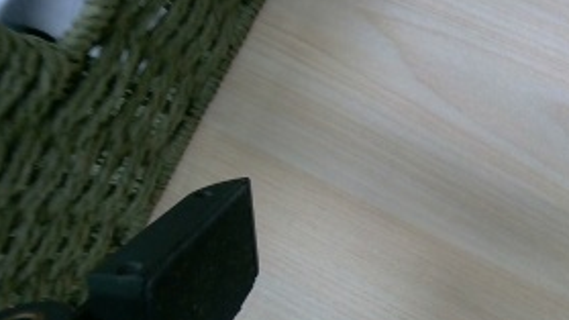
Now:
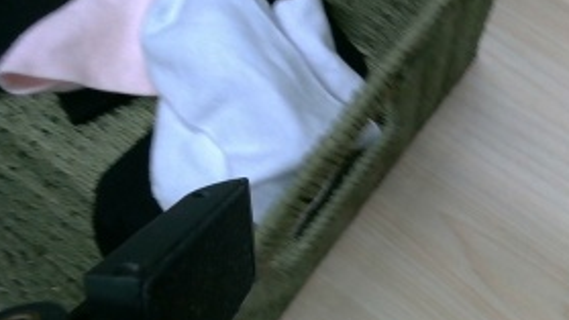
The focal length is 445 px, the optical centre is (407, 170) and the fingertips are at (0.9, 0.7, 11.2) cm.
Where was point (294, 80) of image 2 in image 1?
out of view
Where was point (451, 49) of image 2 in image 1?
out of view
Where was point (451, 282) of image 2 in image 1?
[387, 99]
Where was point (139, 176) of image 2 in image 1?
out of view
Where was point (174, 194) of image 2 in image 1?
out of view
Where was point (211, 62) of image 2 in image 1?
out of view
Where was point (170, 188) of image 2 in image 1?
out of view
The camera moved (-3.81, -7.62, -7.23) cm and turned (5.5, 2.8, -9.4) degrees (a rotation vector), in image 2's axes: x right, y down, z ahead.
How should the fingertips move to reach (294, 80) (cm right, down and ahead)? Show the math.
Same point in image 1: out of view, so can't triangulate
Depth ≈ 22.6 cm
Right of the camera = (x - centre x) × depth / focal length = (294 - 407) × 22.6 / 445 = -5.7 cm
Down from the camera = (y - centre y) × depth / focal length = (80 - 170) × 22.6 / 445 = -4.6 cm
Offset = (right, down, depth) - fingertips = (-5.7, -4.6, 22.6) - (0.9, 0.7, 11.2) = (-6.6, -5.3, 11.4) cm
If I closed now, would that point be between the fingertips? no
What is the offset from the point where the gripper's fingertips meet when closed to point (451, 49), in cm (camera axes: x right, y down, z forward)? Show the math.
Same point in image 1: out of view, so can't triangulate
Depth ≈ 20.6 cm
Right of the camera = (x - centre x) × depth / focal length = (451 - 407) × 20.6 / 445 = 2.0 cm
Down from the camera = (y - centre y) × depth / focal length = (49 - 170) × 20.6 / 445 = -5.6 cm
Offset = (right, down, depth) - fingertips = (2.0, -5.6, 20.6) - (0.9, 0.7, 11.2) = (1.1, -6.3, 9.4) cm
If I closed now, would that point be between the fingertips? no
